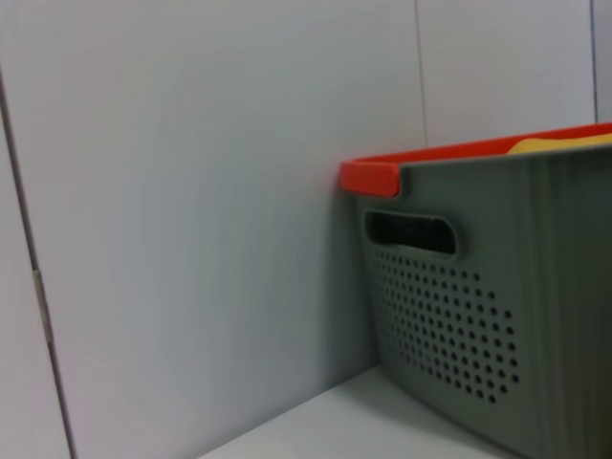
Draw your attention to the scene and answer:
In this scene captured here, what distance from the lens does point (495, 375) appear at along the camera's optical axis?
419mm

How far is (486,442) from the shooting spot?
447mm

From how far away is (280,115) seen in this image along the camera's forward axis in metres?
0.486

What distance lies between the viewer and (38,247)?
376mm

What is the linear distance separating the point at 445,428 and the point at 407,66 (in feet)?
1.110

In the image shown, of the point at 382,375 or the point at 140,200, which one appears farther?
the point at 382,375

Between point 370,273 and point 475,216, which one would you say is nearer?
point 475,216

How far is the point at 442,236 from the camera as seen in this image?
44.4 cm

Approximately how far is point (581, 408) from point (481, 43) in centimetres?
42.2

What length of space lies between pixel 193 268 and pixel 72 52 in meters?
0.172

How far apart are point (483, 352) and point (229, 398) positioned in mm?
204

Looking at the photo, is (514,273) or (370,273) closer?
(514,273)

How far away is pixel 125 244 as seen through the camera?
0.410 m

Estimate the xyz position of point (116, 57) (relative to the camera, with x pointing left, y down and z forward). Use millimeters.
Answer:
(123, -117, 395)

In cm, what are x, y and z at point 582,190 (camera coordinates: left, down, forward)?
(-16.7, -2.4, 34.6)

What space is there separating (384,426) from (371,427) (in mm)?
11

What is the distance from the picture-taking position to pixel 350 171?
50.8 cm

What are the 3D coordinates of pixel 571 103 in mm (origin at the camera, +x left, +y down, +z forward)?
(-370, -175, 801)

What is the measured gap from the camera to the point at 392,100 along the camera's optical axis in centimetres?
56.7

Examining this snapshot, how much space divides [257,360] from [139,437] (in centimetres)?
11.2

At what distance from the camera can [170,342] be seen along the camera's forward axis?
0.441 m
